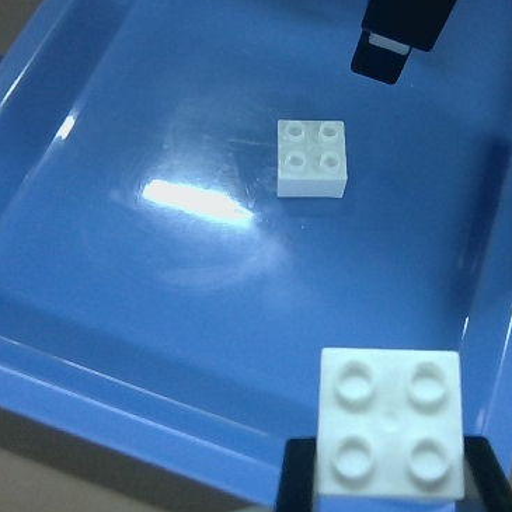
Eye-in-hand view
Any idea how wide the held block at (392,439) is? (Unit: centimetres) 3.1
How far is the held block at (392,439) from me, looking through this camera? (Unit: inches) 5.5
